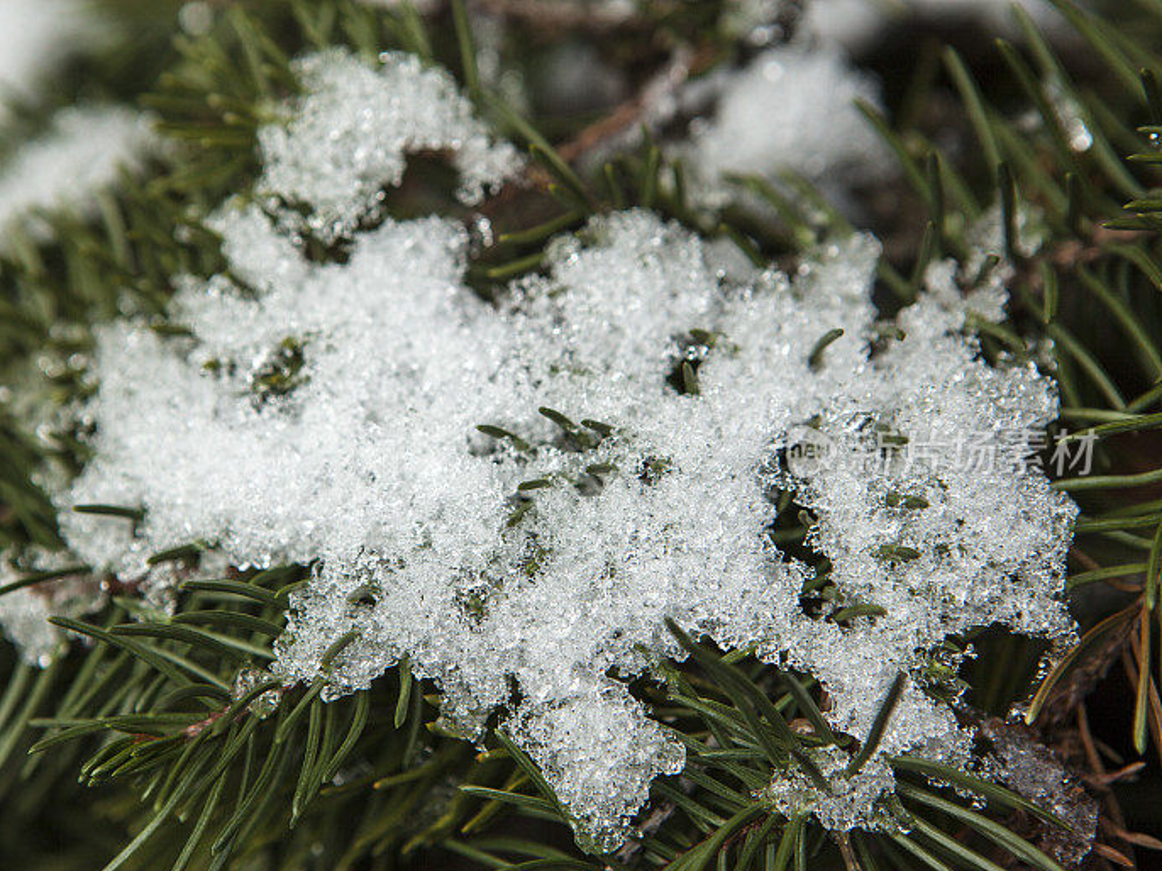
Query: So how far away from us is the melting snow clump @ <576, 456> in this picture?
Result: 10 cm
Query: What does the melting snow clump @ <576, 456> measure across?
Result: 9 cm
